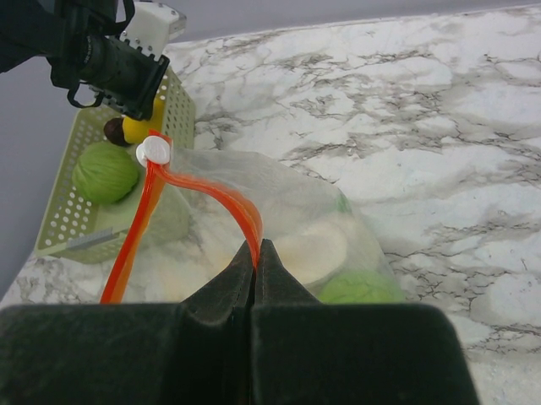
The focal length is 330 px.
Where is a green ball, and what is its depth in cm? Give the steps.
Pixel: (106, 173)
Edges: (82, 195), (126, 151)
Size in pixels = √((126 - 82)² + (195 - 151)²) = 62 px
True size ≈ 9.3 cm
Depth = focal length × true size / size in pixels = 330 × 9.3 / 62 = 49.5 cm
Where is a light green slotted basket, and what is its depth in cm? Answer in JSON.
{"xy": [90, 235], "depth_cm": 41.8}
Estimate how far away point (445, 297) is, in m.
0.31
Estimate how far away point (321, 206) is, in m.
0.39
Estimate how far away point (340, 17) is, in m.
0.54
